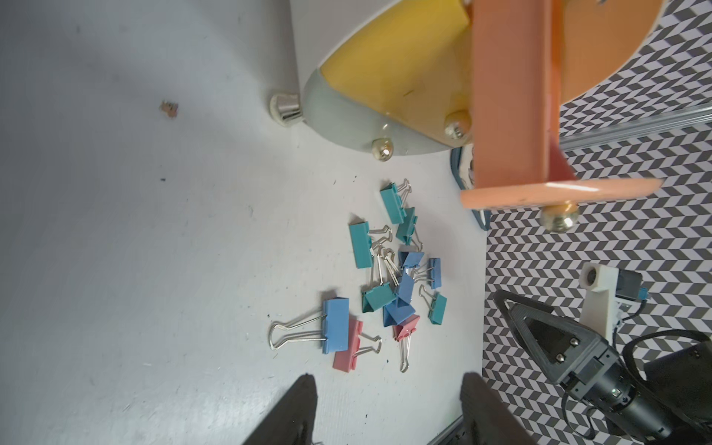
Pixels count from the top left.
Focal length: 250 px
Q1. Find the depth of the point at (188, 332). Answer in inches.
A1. 6.7 inches

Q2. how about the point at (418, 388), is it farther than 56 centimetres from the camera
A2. no

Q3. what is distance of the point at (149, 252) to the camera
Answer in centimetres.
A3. 15.6 centimetres

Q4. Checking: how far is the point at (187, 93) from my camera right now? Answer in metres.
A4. 0.174 metres

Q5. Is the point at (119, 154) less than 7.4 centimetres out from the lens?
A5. no

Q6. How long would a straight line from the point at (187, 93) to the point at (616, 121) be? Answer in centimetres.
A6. 93.8 centimetres

